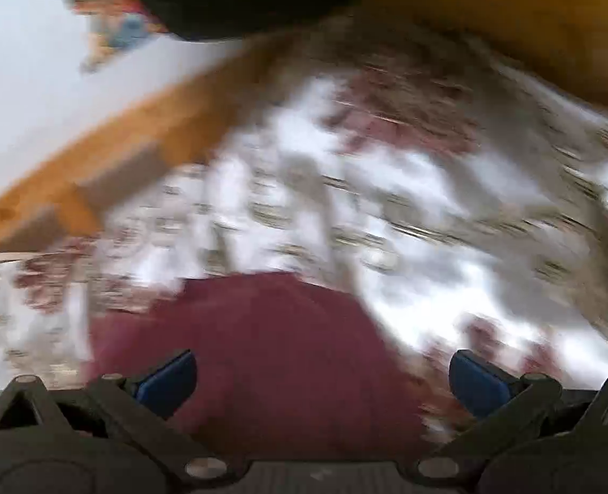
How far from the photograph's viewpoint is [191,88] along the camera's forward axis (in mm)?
511

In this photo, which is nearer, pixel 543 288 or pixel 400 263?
pixel 543 288

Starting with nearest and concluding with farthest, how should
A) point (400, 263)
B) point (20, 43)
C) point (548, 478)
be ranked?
point (548, 478), point (400, 263), point (20, 43)

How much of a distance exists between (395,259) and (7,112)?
2.126ft

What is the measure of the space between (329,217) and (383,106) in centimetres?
11.6

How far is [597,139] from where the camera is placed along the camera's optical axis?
211mm

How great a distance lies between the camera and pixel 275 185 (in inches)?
15.07

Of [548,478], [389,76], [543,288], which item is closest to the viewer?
[548,478]

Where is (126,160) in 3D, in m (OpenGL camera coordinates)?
(-0.265, 0.130, -0.540)

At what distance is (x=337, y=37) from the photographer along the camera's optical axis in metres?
0.401

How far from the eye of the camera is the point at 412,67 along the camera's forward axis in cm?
34.9

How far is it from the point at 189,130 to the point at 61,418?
525mm

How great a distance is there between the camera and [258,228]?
364 mm

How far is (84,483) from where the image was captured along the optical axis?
4.6 centimetres

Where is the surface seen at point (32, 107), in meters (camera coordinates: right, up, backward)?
(-0.446, 0.230, -0.506)

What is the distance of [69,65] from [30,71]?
75 millimetres

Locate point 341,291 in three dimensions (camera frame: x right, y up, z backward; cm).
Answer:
(2.7, -3.1, -27.7)

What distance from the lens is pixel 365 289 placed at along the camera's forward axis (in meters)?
0.255

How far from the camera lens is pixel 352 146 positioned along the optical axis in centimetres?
32.6

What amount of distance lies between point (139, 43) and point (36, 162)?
25.7 centimetres

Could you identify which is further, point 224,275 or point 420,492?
point 224,275

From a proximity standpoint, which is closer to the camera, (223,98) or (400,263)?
(400,263)

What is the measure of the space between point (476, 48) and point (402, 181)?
0.631ft
